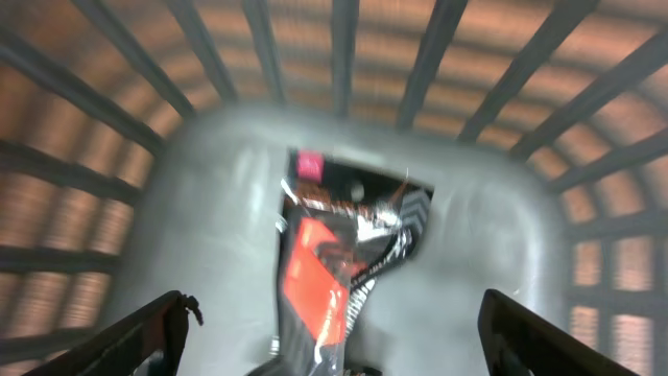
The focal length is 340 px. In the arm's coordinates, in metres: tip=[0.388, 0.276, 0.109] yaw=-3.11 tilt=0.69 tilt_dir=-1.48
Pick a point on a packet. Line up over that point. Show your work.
Packet: pixel (351, 226)
Going straight down, the gripper lands at: (338, 291)
Offset right in the picture ~ 0.007 m
Offset up in the picture ~ 0.033 m
Picture right, in the arm's axes = (cos(yaw), sin(yaw)) = (cos(-3.11), sin(-3.11)) = (-1.000, -0.032)
Picture up, in the arm's axes = (-sin(yaw), cos(yaw)) = (0.032, -1.000)
Move = offset right * picture right + offset up * picture up = 0.007 * (-1.000, -0.032) + 0.033 * (0.032, -1.000) = (-0.006, -0.033) m
Target = tip + move = (0.388, 0.276) + (-0.006, -0.033) = (0.382, 0.243) m
Length of the move = sqrt((-0.006)**2 + (-0.033)**2) = 0.034 m
Lined up before moving (within 0.02 m)? 0.034 >= 0.02, so no
